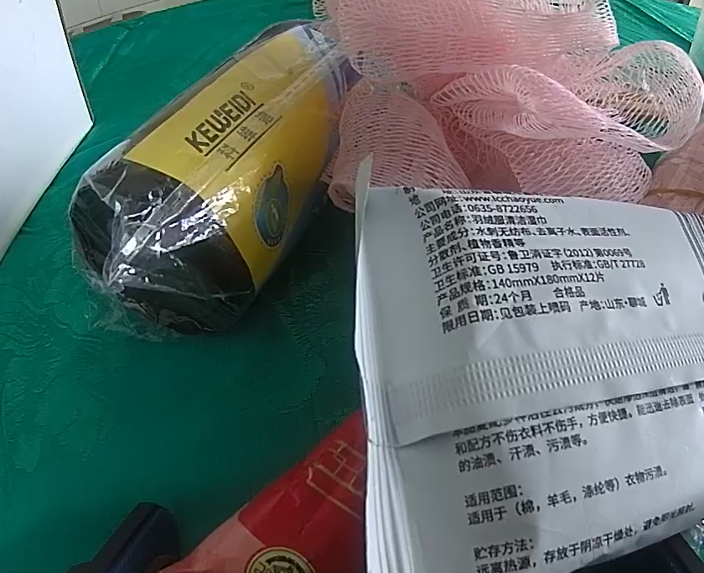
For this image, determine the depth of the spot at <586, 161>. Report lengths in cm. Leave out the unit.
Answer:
10.8
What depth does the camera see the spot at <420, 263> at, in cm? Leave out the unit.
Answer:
8.4
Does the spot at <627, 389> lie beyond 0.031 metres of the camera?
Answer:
Yep
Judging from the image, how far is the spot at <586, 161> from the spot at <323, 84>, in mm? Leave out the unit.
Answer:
76
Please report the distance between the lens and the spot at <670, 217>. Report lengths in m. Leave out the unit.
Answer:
0.097
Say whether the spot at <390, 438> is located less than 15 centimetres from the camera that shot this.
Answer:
Yep
